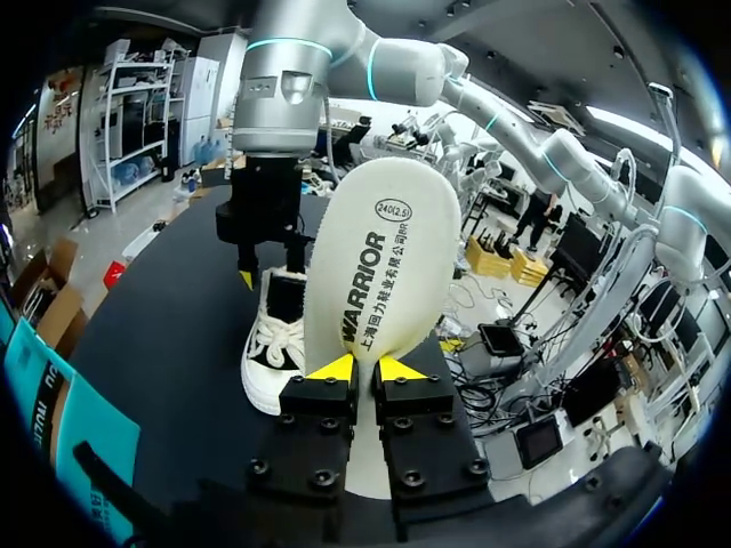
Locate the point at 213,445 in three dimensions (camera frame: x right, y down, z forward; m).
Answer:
(-0.187, 0.214, 0.186)

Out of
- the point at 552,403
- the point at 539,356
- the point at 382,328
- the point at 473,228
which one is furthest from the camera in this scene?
the point at 473,228

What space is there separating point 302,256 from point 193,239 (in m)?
0.38

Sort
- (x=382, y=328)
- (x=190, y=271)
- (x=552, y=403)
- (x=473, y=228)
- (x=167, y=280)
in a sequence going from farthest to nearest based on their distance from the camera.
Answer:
(x=473, y=228)
(x=552, y=403)
(x=190, y=271)
(x=167, y=280)
(x=382, y=328)

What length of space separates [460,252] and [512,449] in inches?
66.40

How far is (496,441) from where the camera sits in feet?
2.40

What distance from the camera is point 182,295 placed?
347 mm

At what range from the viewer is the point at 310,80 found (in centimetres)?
17.4

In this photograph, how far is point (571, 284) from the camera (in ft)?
8.46

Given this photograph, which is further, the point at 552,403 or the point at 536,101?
the point at 536,101

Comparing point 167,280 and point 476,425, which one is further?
point 476,425

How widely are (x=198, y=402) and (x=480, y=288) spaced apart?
7.488 feet

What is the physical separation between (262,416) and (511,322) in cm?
190.8

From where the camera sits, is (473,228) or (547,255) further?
(547,255)

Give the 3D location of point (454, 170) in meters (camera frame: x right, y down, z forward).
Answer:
(0.809, -0.922, 2.041)

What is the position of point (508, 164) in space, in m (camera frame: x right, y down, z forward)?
(3.271, -2.409, 4.549)

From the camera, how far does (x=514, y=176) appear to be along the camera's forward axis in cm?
464.2

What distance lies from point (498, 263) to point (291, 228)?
2.46 m

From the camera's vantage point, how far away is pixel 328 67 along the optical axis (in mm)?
187

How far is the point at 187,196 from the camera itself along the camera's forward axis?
146.2 centimetres

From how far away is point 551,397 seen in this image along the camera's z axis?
0.79m

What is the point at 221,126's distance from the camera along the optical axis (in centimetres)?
279.7

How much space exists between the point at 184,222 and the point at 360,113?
4.48 m
